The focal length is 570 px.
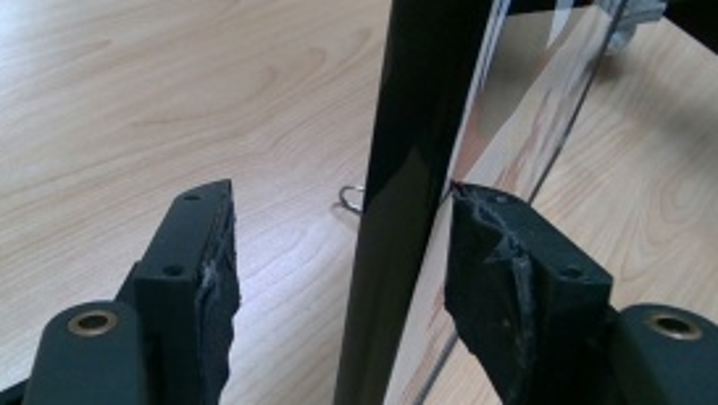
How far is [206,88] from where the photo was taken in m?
0.308

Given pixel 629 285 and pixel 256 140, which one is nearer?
pixel 256 140

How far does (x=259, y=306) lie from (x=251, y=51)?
6.62 inches

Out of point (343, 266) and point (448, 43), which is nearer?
point (448, 43)

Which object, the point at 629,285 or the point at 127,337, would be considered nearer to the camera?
the point at 127,337

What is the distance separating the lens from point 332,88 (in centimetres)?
34.7

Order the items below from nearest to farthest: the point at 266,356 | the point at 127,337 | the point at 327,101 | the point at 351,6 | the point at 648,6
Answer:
the point at 127,337 → the point at 266,356 → the point at 327,101 → the point at 351,6 → the point at 648,6

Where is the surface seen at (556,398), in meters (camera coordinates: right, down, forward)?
(0.027, 0.027, 0.082)

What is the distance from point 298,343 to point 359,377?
11.1 centimetres

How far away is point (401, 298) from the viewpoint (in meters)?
0.107

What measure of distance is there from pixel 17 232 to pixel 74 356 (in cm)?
19.0

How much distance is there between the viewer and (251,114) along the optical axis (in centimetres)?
30.9

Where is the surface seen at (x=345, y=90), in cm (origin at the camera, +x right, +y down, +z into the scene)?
(-0.9, -6.8, 35.1)

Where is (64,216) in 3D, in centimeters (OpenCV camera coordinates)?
(-12.6, 0.6, 23.1)

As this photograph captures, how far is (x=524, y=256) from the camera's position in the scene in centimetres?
8.5

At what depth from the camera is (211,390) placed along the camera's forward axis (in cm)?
8.1

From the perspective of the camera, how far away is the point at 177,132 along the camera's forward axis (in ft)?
0.926

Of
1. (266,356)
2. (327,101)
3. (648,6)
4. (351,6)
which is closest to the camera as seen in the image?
(266,356)

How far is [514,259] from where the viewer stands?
0.281ft

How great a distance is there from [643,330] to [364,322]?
0.057 m

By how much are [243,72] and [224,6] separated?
0.060m

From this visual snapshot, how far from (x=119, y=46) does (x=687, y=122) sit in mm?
426

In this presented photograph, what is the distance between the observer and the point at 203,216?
0.092 meters
